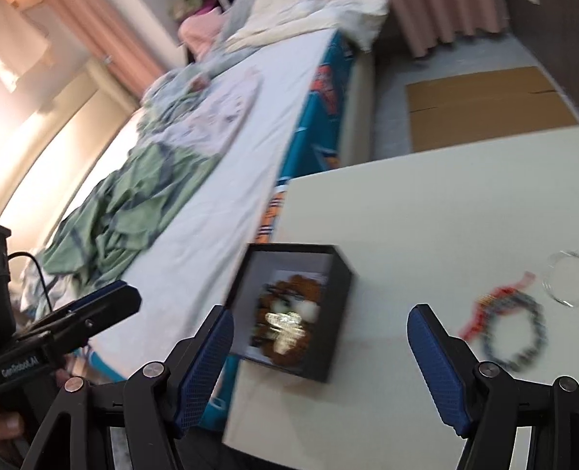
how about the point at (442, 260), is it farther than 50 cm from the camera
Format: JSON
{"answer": false}
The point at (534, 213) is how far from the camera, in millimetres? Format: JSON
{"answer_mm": 222}
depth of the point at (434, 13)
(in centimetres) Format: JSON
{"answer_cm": 106.6}
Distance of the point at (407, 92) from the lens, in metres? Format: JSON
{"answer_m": 1.183}
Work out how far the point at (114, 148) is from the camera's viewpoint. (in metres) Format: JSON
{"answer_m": 1.731}
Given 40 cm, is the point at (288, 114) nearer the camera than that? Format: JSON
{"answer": false}
